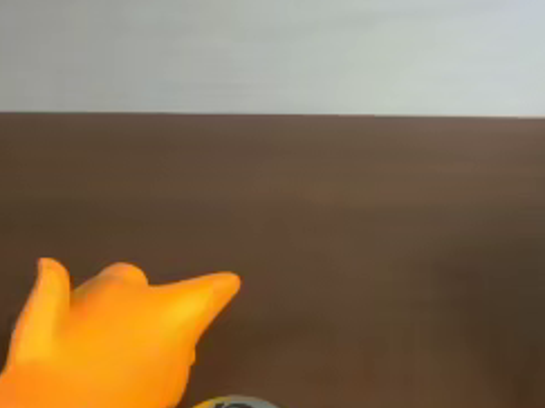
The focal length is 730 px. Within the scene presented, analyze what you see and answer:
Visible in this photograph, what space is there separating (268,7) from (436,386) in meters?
0.348

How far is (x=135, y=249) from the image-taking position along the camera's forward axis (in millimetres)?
436

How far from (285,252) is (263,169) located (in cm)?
11.1

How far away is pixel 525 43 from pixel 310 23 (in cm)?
17.3

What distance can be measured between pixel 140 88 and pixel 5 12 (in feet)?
0.400

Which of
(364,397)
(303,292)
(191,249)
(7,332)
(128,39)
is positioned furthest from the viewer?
(128,39)

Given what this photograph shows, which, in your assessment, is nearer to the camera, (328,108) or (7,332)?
(7,332)

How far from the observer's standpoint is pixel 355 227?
0.466m

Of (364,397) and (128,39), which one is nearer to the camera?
(364,397)

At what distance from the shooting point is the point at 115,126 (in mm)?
594

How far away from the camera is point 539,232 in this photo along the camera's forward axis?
0.466 meters

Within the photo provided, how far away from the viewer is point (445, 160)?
0.551m

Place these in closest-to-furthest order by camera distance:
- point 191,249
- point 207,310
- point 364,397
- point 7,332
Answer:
1. point 207,310
2. point 364,397
3. point 7,332
4. point 191,249

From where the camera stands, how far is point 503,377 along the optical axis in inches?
13.74

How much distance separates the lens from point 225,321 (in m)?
0.378

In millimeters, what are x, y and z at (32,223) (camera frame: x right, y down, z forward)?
(-154, 12, 460)

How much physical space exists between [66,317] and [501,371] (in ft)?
0.675

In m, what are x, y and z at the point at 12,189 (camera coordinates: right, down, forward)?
(-0.181, -0.010, 0.498)

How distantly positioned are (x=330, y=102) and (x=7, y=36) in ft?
0.890

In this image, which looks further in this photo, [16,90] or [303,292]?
[16,90]

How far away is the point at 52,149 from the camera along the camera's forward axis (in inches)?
21.94

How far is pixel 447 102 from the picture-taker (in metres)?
0.621

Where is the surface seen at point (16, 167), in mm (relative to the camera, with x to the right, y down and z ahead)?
(-189, -27, 529)
